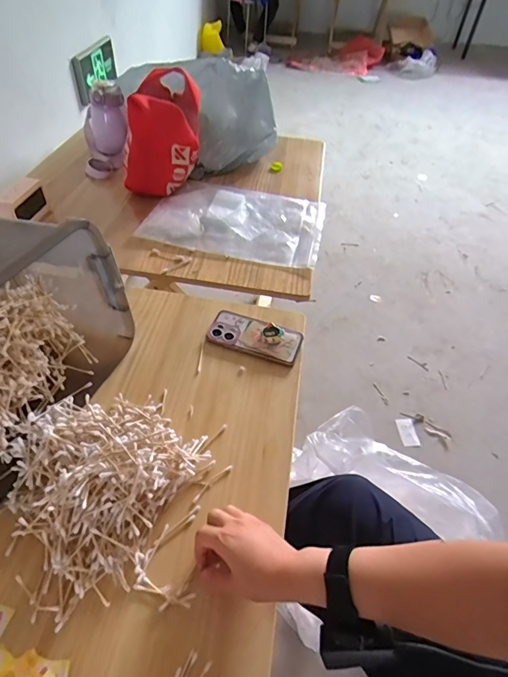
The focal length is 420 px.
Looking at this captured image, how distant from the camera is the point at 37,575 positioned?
491 millimetres

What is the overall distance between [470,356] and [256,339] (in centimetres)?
121.3

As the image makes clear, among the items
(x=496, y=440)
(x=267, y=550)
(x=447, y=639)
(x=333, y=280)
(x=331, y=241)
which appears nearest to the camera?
(x=447, y=639)

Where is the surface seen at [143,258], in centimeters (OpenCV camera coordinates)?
(-24.1, -17.5, 90.6)

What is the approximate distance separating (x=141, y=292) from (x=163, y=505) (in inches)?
16.56

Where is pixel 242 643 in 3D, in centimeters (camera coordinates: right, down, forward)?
(-1.2, 33.5, 45.6)

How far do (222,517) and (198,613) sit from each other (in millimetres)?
103

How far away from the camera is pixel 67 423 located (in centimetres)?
58.0

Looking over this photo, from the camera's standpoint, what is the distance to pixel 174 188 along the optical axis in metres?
1.09

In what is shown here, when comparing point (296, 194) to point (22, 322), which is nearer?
point (22, 322)

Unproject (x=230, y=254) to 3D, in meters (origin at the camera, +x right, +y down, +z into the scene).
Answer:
(-0.053, -0.188, 0.932)

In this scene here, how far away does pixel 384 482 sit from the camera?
94.9 centimetres

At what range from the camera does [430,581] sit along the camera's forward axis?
0.35 meters

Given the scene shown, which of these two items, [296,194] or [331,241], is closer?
[296,194]

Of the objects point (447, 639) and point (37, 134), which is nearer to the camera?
point (447, 639)

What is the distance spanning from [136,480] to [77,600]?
13.9 centimetres

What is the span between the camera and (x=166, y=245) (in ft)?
3.06

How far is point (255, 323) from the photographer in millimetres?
775

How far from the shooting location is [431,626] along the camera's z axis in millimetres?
352

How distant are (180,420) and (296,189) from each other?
2.663 ft

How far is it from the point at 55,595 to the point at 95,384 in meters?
0.29

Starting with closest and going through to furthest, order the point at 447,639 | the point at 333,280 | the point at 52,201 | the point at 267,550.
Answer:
the point at 447,639 → the point at 267,550 → the point at 52,201 → the point at 333,280

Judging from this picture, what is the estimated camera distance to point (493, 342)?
1.67m
